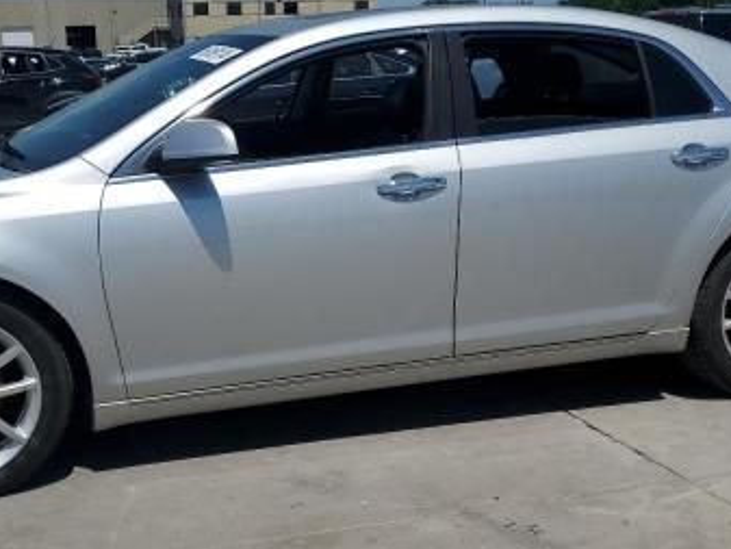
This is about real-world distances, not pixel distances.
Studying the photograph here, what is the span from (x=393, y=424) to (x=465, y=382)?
0.60 meters

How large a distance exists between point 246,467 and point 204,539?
56cm

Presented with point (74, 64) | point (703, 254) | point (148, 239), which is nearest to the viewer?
point (148, 239)

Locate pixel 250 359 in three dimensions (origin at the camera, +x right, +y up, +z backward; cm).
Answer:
(-39, -29, -385)

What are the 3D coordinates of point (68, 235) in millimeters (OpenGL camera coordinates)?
(-953, 125, -3595)

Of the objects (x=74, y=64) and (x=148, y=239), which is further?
(x=74, y=64)

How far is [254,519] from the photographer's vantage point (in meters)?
3.54

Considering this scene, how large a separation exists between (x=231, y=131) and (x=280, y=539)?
51.8 inches

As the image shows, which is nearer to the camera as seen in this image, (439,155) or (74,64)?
(439,155)

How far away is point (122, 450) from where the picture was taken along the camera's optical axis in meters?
4.11

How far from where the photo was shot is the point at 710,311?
4.46m

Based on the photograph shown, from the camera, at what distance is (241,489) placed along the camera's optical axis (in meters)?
3.77

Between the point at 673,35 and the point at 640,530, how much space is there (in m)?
2.04

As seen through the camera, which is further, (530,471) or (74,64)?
(74,64)

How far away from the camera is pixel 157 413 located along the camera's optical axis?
382 cm

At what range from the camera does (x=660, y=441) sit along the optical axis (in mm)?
4199

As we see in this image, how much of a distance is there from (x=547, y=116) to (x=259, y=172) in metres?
1.14

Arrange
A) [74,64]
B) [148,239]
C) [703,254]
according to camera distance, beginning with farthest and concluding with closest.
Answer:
[74,64]
[703,254]
[148,239]

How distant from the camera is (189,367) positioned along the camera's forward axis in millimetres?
3790

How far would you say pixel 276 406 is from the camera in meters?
4.60

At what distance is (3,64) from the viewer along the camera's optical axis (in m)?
17.0

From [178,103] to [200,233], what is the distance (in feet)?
1.59

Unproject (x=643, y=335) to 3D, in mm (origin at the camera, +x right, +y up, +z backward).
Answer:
(1042, -227, -4414)
